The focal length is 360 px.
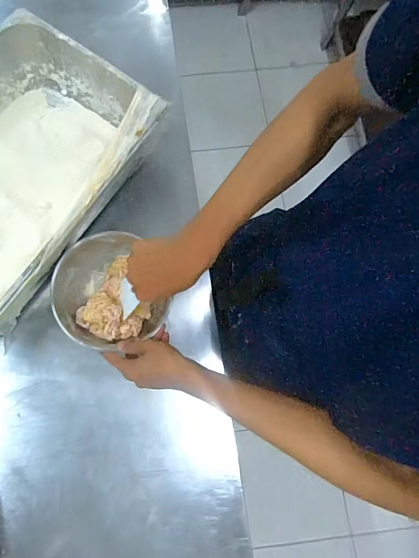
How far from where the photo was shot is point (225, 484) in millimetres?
621

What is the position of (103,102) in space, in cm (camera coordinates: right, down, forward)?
(-21.2, -34.1, 65.7)

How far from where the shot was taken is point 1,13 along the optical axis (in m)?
0.729

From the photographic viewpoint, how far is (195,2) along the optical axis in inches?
70.98

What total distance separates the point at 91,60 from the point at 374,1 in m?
1.686

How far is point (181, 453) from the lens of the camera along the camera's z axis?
0.615m

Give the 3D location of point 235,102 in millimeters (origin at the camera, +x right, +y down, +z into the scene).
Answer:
(97, -917, 1889)

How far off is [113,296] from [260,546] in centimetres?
140.6

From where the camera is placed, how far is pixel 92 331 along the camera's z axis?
58.8cm

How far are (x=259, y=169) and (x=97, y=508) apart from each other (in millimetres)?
571

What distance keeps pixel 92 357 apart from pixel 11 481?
23.8 cm

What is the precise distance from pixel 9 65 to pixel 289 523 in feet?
6.100

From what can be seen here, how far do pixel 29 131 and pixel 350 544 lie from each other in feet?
7.072

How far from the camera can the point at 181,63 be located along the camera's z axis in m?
1.751

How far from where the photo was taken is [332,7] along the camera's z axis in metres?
1.836

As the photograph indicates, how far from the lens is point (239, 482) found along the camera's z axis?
62.3 cm

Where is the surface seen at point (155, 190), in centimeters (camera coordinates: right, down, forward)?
(-11.7, -17.7, 69.9)

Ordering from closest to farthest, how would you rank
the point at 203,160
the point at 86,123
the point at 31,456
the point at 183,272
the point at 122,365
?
the point at 183,272, the point at 122,365, the point at 31,456, the point at 86,123, the point at 203,160

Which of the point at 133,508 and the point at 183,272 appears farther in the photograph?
the point at 133,508

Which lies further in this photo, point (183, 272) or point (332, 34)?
point (332, 34)

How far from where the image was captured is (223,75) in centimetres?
183.6

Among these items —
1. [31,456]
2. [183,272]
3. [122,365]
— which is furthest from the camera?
[31,456]
